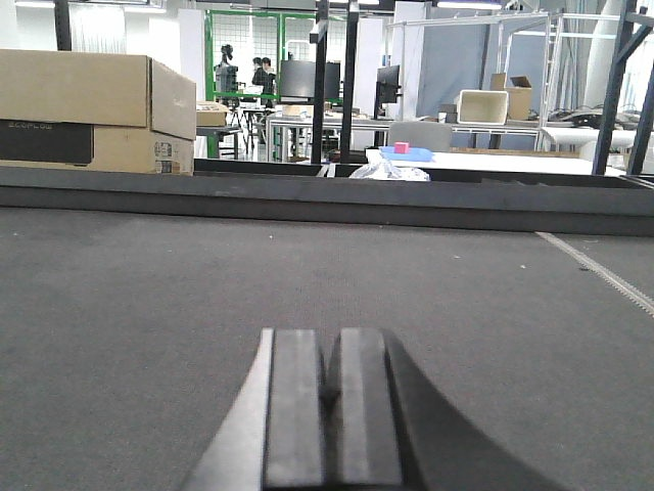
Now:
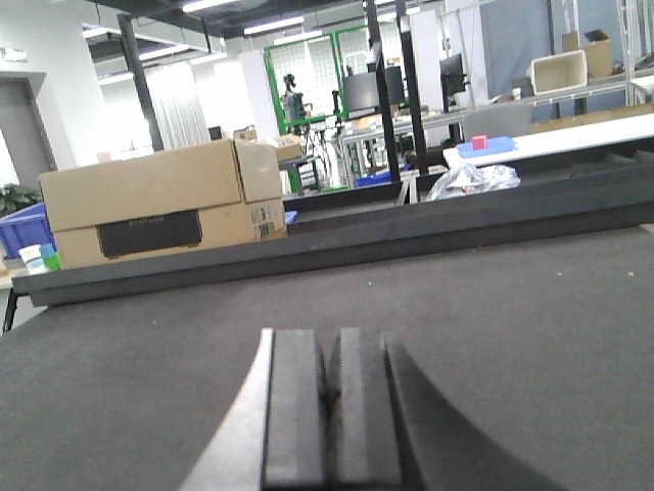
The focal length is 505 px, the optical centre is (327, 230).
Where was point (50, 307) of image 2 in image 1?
out of view
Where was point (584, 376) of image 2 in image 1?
[467, 340]
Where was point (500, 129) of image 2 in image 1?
[421, 143]
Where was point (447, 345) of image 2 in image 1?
[338, 298]
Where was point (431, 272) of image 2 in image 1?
[335, 237]
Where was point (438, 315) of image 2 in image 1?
[335, 273]
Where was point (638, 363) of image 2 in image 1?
[519, 336]
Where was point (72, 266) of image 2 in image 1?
out of view
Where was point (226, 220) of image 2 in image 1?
[125, 144]
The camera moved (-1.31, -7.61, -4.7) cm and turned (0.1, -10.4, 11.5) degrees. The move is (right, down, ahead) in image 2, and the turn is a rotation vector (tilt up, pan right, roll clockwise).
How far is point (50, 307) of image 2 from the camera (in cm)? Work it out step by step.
Same point in image 1: out of view, so can't triangulate
Depth ≈ 114.6 cm
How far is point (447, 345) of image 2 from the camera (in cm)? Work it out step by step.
Same point in image 1: (338, 298)
Lens distortion: small
Corrected for the turn = (338, 298) rotated by (-0.1, 10.4, -11.5) degrees = (444, 288)
Shift in y = 288 − 345 = -57 px
Pixels from centre = 288 − 230 = 58 px
Depth = (focal length × move down − pixels from centre × move ahead) / shift = (505 × (-7.61) − 58 × (-4.7)) / (-57) = (-3843.05 − (-272.6)) / (-57) = -3570.45 / (-57) = 62.6 cm
